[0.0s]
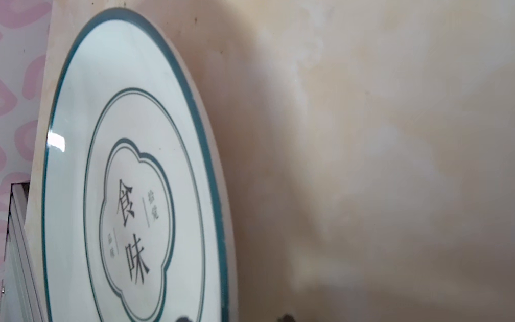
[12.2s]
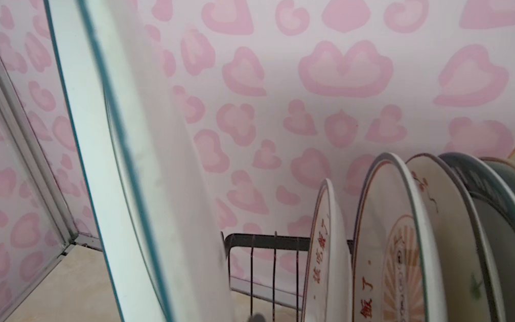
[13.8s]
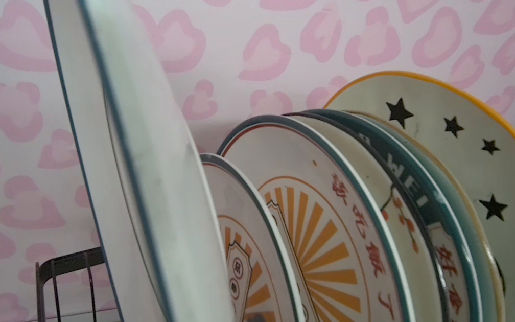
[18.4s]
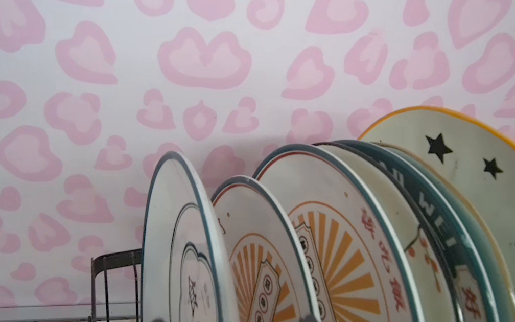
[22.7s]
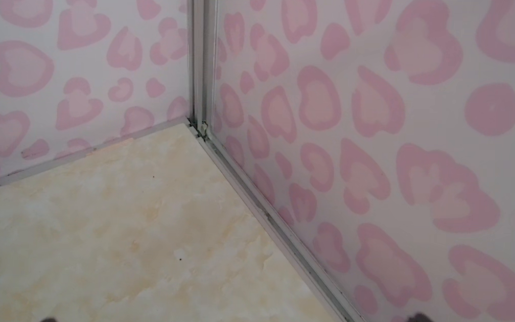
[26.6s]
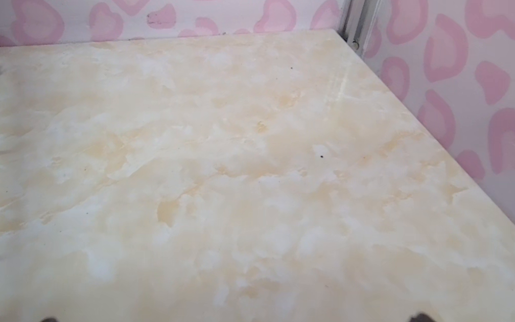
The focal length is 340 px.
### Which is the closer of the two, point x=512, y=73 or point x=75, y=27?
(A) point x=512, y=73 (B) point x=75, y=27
A

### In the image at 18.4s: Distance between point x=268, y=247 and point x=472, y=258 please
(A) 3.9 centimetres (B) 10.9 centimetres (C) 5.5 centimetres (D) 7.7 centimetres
B

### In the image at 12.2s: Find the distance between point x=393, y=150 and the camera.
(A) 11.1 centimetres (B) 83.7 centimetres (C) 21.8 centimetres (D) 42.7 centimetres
D

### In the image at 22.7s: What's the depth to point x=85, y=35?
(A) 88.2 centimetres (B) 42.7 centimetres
B

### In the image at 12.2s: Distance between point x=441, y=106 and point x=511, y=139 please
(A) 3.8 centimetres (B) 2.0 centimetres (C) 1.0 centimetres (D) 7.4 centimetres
D

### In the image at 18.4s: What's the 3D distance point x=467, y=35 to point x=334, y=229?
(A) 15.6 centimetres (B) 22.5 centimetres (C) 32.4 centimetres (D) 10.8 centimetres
C

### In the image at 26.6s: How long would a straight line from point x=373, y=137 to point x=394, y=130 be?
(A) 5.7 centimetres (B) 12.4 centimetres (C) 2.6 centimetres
C

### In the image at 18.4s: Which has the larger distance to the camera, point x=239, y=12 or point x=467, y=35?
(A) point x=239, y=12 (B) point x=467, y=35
B

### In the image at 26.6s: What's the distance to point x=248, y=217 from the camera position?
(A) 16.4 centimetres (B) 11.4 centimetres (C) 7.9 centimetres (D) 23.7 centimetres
D

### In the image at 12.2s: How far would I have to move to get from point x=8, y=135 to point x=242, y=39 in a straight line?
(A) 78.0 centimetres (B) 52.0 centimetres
B

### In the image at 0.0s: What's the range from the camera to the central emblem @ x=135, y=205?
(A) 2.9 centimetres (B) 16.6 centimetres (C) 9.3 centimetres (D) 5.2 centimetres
B

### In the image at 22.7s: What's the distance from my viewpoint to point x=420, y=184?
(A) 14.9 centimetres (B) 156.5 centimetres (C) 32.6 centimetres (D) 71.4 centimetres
C

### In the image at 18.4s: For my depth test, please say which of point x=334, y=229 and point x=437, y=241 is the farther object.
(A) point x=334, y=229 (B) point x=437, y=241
A

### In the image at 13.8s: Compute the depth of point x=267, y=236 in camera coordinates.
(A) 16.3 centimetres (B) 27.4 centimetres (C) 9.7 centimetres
A

